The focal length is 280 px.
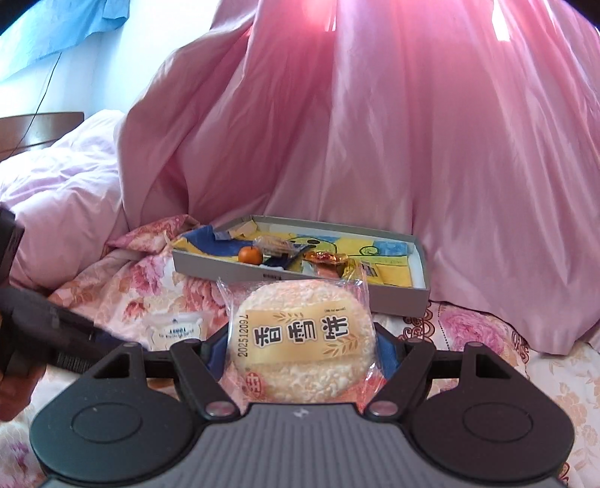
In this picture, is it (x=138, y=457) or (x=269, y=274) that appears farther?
(x=269, y=274)

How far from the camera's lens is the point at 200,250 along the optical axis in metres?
0.408

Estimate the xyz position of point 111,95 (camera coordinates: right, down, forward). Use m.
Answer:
(-0.851, -0.739, 0.850)

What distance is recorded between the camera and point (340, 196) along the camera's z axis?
19.97 inches

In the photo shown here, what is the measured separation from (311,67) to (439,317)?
60.6 centimetres

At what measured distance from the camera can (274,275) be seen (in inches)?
12.41

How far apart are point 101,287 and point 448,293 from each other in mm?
559

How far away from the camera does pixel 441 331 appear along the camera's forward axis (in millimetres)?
277

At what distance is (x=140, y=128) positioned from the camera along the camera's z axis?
407 mm

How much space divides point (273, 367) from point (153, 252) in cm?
41.1

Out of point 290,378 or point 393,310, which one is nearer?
point 290,378

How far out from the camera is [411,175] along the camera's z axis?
1.494 feet

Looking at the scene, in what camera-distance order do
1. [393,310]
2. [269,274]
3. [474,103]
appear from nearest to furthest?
[393,310], [269,274], [474,103]

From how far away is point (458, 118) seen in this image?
430 mm

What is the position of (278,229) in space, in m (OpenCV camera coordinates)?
(-0.050, -0.064, 0.559)

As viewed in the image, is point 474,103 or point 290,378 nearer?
point 290,378

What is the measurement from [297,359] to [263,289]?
39 millimetres

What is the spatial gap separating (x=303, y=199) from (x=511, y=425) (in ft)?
1.797

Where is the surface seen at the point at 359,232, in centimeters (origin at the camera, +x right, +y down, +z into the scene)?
(10.6, -5.4, 51.4)

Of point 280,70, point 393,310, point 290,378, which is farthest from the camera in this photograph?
point 280,70

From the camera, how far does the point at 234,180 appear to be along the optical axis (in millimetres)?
569

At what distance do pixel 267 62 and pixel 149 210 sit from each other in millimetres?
370

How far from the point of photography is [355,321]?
114mm
